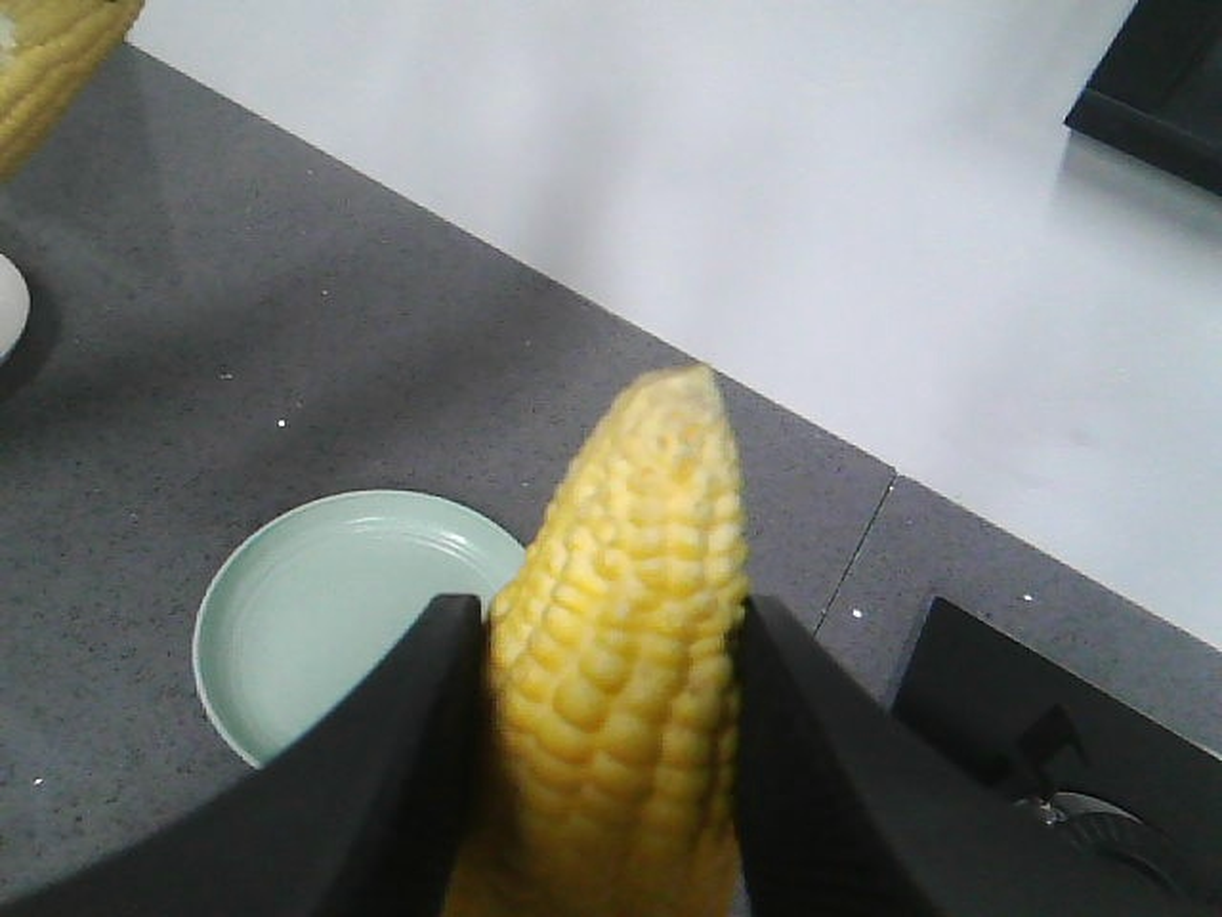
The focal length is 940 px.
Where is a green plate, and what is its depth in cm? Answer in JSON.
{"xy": [316, 614], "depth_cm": 54.9}
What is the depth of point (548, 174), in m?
0.778
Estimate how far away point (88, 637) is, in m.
0.515
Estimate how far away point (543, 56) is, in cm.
72.3
